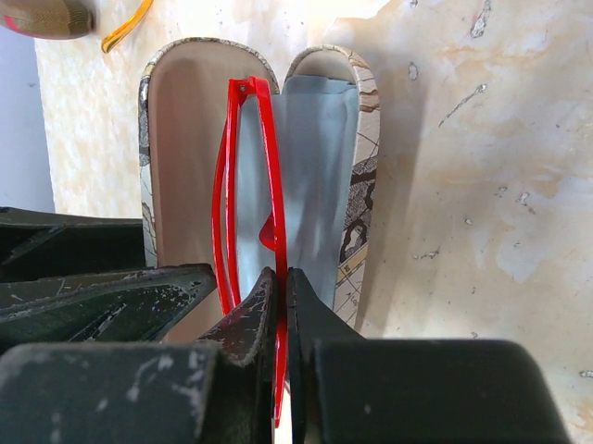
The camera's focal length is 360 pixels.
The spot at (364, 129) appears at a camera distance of 11 cm.
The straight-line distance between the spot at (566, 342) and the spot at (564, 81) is 8 cm.
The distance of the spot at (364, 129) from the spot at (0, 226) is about 14 cm.
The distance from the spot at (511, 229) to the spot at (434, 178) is 3 cm.
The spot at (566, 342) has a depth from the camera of 12 cm.
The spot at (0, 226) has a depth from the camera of 14 cm.
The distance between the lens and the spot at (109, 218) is 16 cm.
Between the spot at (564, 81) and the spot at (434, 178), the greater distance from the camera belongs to the spot at (434, 178).
